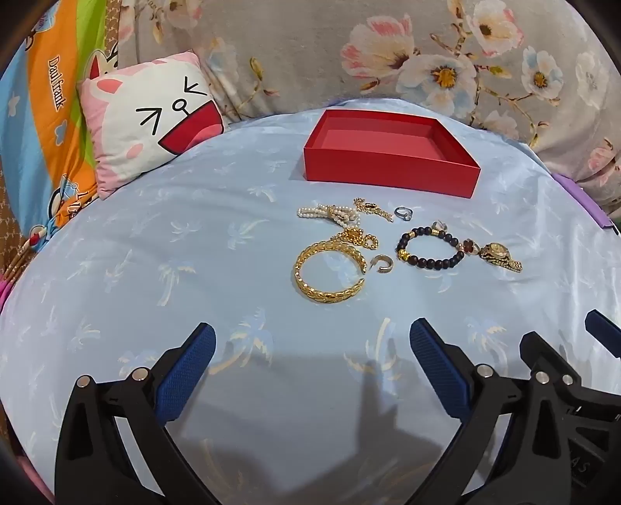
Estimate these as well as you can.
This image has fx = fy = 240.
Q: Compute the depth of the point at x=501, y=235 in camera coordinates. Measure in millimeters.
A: 219
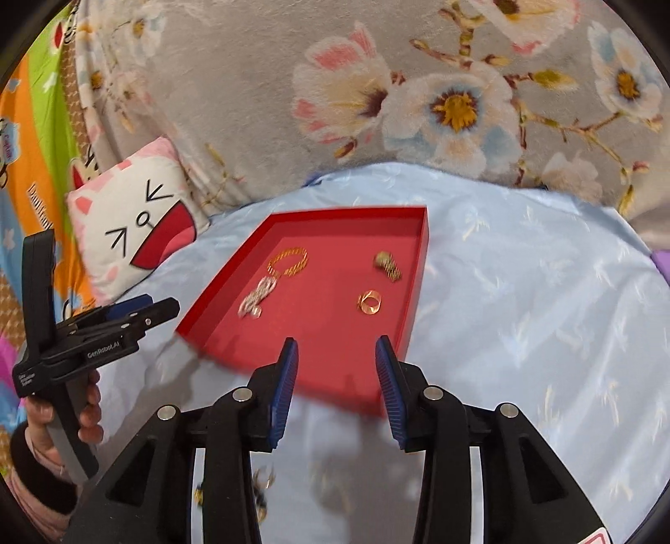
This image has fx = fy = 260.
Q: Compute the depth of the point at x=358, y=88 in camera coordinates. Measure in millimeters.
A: 300
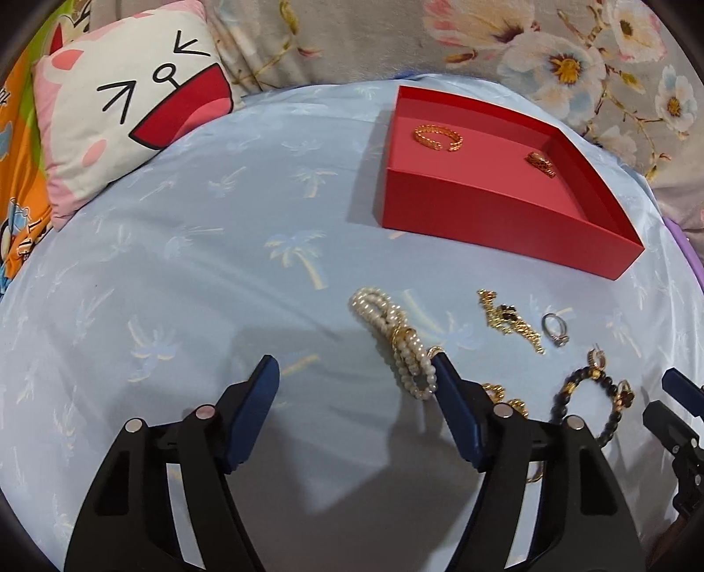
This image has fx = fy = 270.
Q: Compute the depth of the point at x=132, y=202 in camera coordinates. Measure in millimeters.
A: 215
